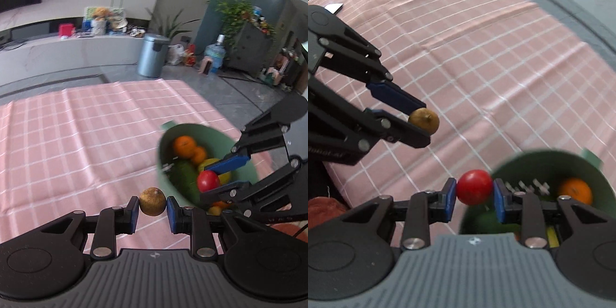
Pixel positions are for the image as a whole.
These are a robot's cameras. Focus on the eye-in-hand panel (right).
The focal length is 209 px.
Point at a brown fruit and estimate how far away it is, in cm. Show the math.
Position in the image: (424, 120)
Edge pixels: (412, 112), (438, 127)
Size in pixels = sqrt((438 - 412)^2 + (127 - 112)^2) = 30 px
True size: about 2.5 cm
Distance from the camera = focal length * true size / size in pixels = 209 * 2.5 / 30 = 17.4 cm
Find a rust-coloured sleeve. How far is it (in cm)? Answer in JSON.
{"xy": [317, 210], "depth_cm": 21.8}
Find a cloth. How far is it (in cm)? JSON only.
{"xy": [506, 58], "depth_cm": 38.4}
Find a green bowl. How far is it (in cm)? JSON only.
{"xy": [607, 186], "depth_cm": 21.5}
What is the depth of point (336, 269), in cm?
3.6
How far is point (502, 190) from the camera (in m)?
0.116
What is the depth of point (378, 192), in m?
0.263
